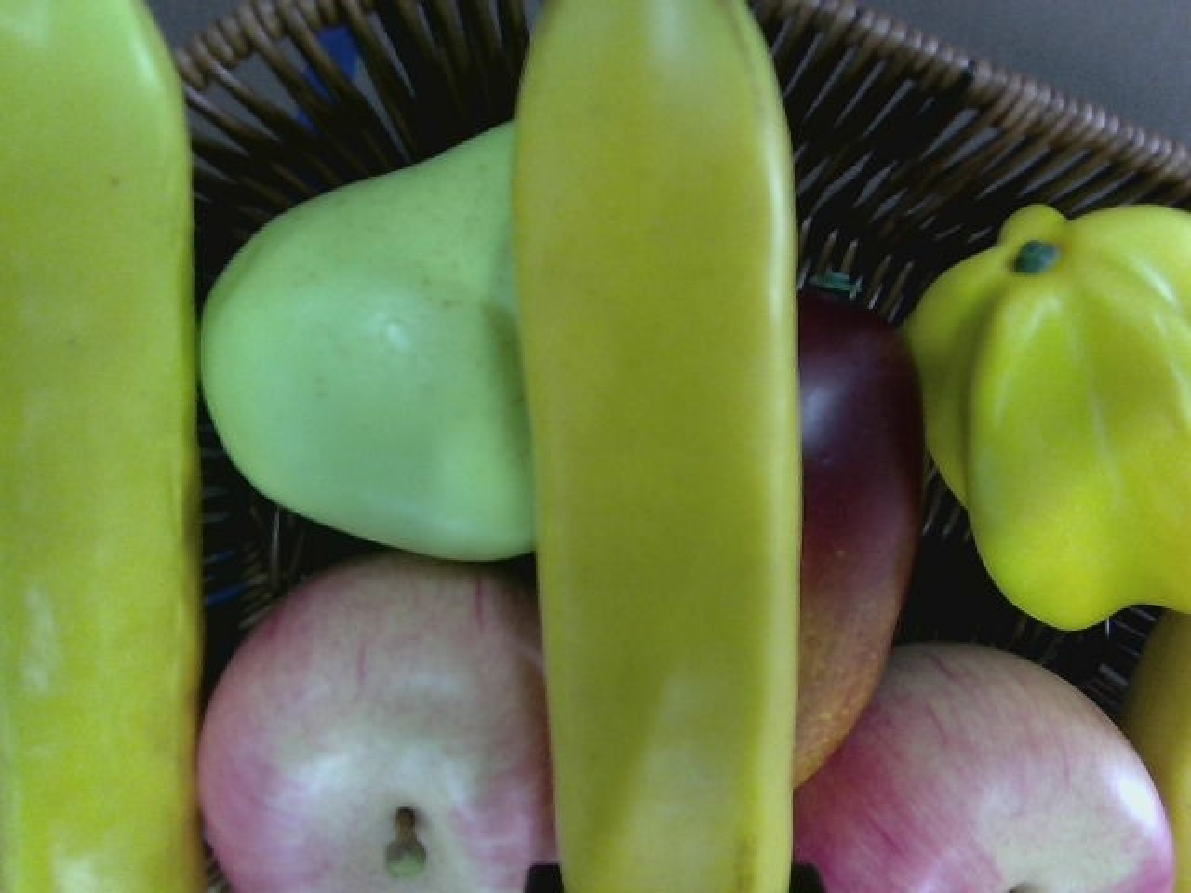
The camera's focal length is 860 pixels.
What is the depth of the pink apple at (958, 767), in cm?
17.5
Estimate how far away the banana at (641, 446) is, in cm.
12.4
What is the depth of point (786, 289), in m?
0.116
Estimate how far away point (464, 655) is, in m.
0.153
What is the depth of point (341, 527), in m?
0.145
